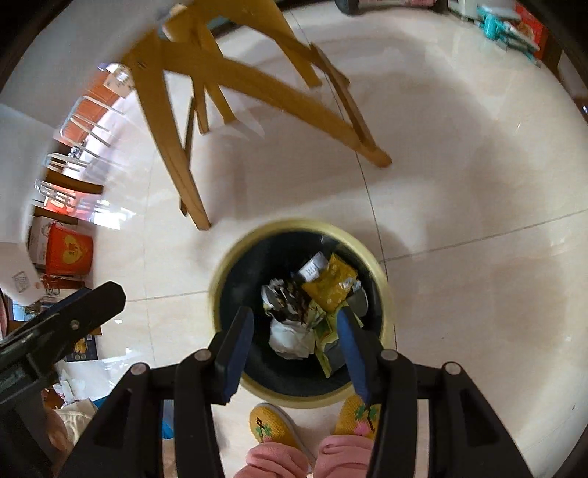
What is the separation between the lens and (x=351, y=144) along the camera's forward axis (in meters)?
0.353

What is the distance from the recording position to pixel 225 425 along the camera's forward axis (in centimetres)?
50.8

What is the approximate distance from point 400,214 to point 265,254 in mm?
321

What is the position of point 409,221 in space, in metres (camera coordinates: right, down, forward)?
(0.252, -0.070, 0.447)

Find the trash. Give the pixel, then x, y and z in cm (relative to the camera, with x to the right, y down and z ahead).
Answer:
(329, 285), at (5.4, 5.0, 34.7)

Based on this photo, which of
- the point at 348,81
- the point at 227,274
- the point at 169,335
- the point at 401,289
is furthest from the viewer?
the point at 169,335

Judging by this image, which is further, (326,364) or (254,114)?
(254,114)

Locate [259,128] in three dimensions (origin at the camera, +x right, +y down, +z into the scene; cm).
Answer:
(-10.7, -37.8, 60.4)

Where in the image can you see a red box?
(68, 254)

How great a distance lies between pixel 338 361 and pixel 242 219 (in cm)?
42.1

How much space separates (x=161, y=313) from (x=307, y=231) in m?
0.617

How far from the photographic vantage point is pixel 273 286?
1.187 ft

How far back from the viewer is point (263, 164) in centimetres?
57.7

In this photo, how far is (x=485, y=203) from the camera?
0.385 m

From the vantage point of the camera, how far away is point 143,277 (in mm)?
678

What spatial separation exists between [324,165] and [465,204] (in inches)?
14.19

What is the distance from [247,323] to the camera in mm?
111

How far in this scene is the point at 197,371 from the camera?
6.9 cm

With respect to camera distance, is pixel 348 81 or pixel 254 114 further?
pixel 254 114
